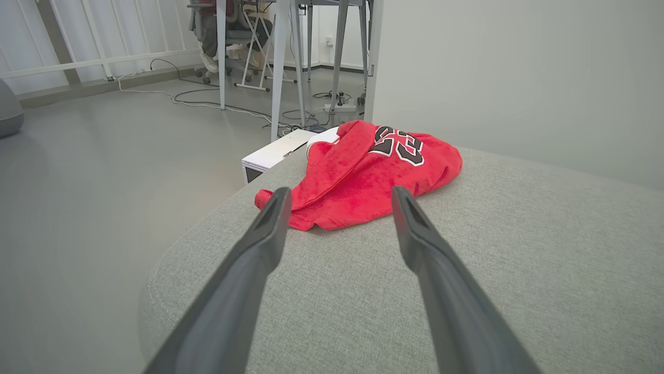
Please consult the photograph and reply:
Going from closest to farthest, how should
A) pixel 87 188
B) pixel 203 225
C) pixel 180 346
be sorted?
pixel 180 346 < pixel 203 225 < pixel 87 188

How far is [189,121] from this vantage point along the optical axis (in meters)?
1.693

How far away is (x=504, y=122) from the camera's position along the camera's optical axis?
0.657 meters

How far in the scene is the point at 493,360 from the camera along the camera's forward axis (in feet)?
0.161

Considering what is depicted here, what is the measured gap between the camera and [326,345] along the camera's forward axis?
0.207m

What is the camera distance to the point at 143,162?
1.242m

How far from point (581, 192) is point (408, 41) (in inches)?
21.19

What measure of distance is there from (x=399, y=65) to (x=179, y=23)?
270.3 cm

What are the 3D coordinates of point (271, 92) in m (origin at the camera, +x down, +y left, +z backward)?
(-0.775, 0.531, -2.260)

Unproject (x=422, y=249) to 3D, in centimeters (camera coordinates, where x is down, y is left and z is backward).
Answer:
(2.1, -2.7, -7.6)

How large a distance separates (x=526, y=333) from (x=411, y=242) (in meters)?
0.211

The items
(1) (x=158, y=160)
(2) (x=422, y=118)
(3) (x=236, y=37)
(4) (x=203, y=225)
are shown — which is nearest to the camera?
(4) (x=203, y=225)

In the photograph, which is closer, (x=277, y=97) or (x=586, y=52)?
(x=586, y=52)

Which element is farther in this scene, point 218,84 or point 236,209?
point 218,84

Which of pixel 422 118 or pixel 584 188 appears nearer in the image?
pixel 584 188

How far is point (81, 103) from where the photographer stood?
80.88 inches

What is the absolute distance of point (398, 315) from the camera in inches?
8.68

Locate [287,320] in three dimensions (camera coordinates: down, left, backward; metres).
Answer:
(0.126, 0.039, -0.223)

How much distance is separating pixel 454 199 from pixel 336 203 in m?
0.163

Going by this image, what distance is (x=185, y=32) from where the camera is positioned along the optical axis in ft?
8.304

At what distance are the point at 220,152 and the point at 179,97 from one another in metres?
1.211

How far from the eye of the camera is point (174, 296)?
0.840ft

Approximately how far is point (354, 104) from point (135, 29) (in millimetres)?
2087
